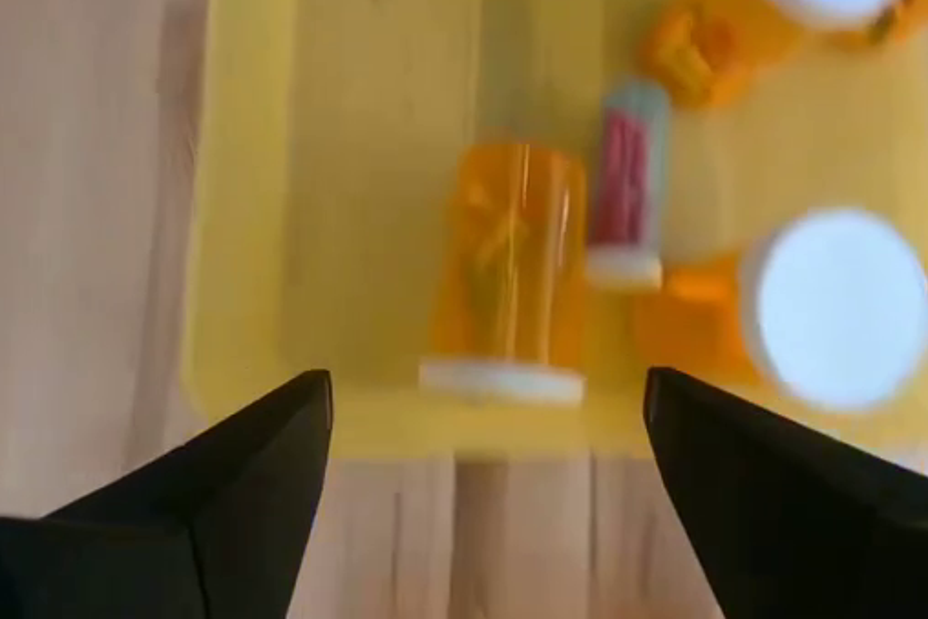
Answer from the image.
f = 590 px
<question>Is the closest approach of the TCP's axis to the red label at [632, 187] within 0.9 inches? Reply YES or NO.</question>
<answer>NO</answer>
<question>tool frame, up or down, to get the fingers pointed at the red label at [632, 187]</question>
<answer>up</answer>
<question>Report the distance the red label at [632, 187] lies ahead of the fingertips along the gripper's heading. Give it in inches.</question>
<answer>about 3.1 inches</answer>
